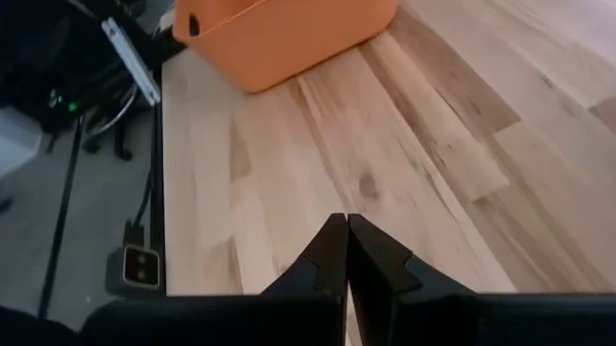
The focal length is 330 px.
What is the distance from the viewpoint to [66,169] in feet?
7.763

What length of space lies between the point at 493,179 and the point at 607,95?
0.394 ft

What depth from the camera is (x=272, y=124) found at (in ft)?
1.392

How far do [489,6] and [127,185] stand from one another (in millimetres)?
2056

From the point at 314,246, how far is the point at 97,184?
7.934 feet

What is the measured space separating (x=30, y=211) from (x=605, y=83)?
2973 millimetres

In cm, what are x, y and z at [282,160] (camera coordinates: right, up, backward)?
(-3.0, 1.5, -38.8)

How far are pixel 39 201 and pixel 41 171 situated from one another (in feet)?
1.074

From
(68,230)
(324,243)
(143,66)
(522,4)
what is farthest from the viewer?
(68,230)

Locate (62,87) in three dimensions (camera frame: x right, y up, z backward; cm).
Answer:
(-49.3, 17.2, -66.9)

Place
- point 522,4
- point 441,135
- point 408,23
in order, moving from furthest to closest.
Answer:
point 408,23, point 522,4, point 441,135

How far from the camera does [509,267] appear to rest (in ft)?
0.794

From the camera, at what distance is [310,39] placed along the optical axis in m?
0.397

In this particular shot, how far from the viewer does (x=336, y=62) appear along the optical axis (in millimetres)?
430

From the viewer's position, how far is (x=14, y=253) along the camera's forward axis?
6.987ft

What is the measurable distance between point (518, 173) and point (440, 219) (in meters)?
0.075

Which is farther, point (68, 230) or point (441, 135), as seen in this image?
point (68, 230)

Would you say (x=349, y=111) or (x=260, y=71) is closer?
(x=349, y=111)

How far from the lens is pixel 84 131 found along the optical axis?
234.3cm

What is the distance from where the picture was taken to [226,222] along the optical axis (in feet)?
1.243

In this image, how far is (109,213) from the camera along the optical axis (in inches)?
74.71

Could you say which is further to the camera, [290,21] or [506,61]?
[290,21]

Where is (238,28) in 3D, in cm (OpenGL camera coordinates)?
(-7.5, 15.8, -35.9)
